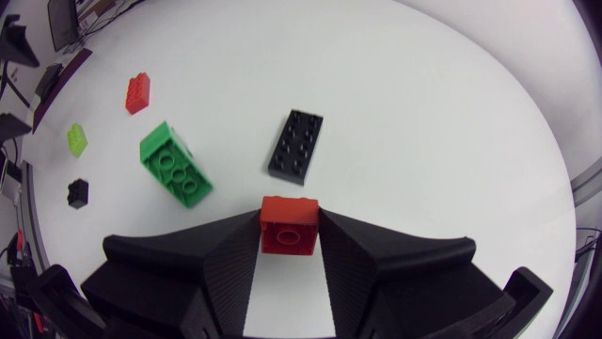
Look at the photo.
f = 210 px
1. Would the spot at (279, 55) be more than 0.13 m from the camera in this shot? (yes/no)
yes
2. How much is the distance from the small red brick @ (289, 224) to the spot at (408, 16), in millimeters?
487
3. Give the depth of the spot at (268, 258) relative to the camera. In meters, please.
0.158
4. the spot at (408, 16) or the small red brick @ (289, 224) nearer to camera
small red brick @ (289, 224)
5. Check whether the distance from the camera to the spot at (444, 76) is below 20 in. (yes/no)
yes
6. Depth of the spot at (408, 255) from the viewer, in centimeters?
4.3
